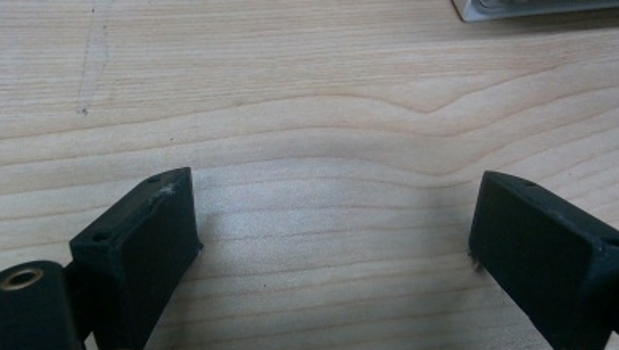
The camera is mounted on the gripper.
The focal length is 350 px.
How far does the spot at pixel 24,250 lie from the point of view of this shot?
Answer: 9.9 cm.
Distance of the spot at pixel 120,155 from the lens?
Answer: 11.4 cm.
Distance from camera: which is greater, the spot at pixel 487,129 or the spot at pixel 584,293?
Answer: The spot at pixel 487,129.
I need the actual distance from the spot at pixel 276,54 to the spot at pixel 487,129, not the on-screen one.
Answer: 8.2 cm.
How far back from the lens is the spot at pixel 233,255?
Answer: 9.9 cm.
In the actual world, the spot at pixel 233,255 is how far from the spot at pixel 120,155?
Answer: 5.3 cm.
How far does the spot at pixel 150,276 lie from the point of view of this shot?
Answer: 6.8 cm.
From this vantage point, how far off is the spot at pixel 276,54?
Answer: 13.5 cm.
